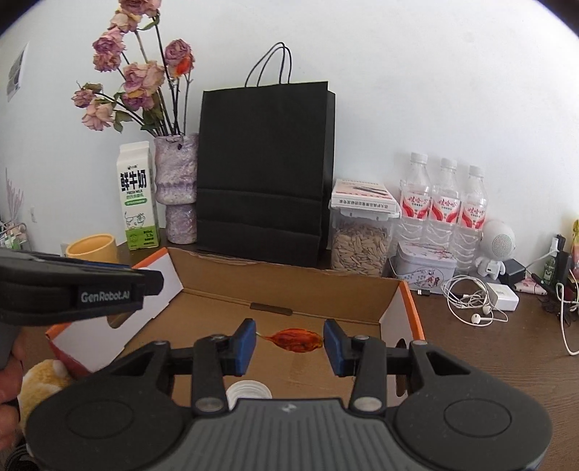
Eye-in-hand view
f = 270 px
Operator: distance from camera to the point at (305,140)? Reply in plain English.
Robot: About 40.3 centimeters.
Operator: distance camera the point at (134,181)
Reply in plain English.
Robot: It's roughly 47.1 centimeters from the lens.
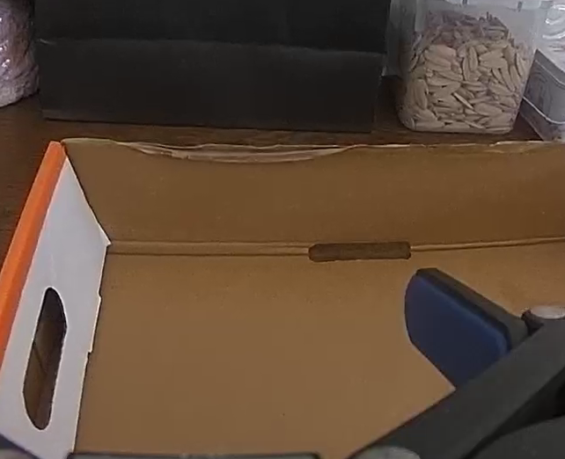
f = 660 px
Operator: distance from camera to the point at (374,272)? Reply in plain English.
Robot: About 35.7 centimeters.
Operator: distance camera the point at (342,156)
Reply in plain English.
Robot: It's roughly 33.1 centimeters from the lens.
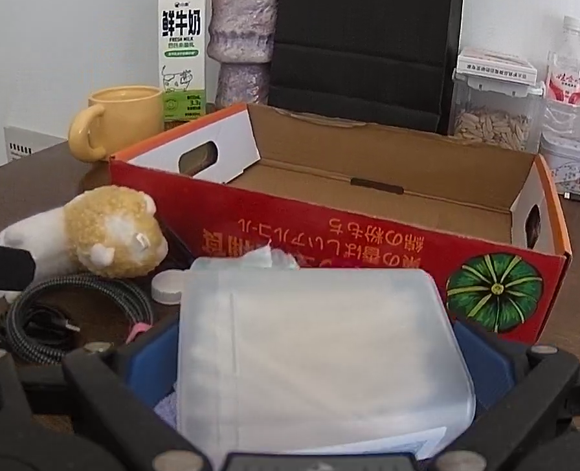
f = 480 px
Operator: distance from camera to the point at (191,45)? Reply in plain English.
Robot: About 66.8 centimeters.
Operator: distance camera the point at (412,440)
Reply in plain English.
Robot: It's roughly 10.4 centimeters from the lens.
